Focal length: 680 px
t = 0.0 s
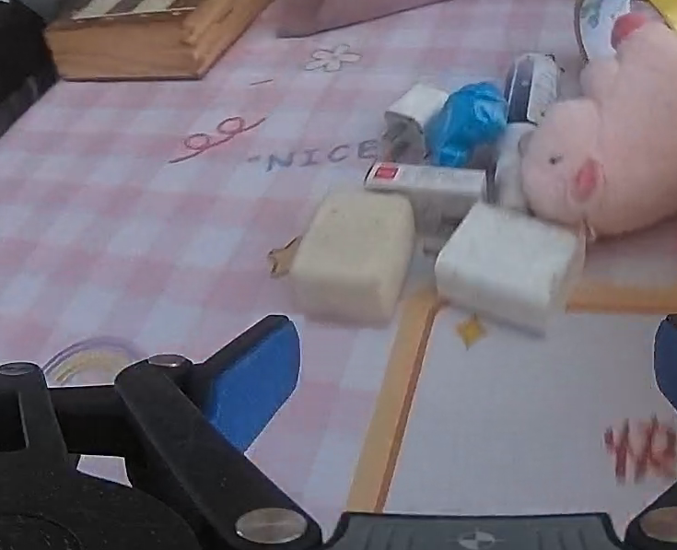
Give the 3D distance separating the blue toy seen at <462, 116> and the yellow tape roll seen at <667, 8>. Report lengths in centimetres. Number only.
11.7
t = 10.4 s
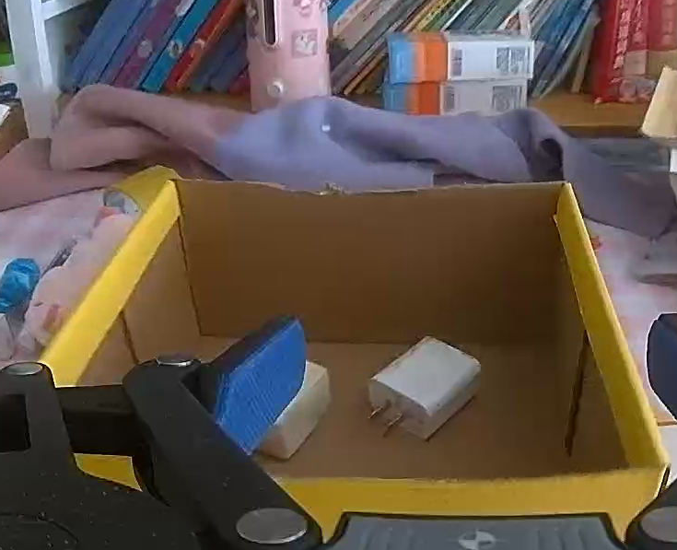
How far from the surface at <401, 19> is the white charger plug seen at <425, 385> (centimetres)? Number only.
46.0
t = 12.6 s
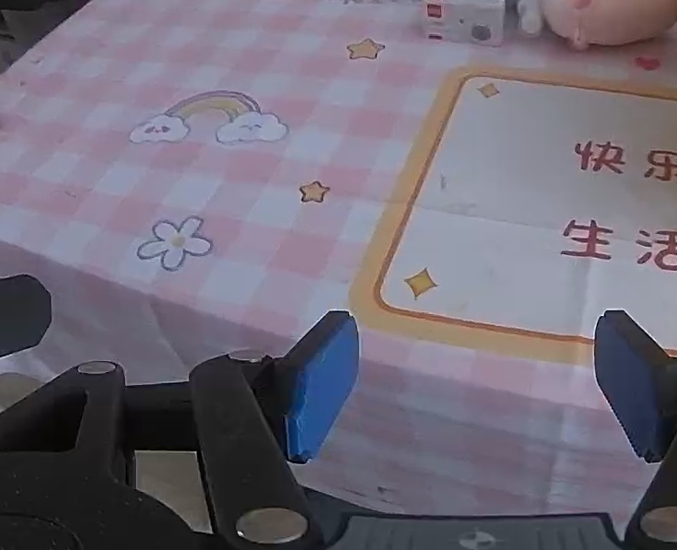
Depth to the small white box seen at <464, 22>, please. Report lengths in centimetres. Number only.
43.5
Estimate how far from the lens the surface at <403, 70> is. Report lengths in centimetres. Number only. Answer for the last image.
43.4
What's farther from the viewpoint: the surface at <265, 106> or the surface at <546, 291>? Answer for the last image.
surface at <265, 106>
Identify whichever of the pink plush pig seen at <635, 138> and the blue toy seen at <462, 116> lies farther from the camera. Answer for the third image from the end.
blue toy
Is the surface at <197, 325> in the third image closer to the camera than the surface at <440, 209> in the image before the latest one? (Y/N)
Y
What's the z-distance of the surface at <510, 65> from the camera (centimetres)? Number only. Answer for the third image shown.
42.1
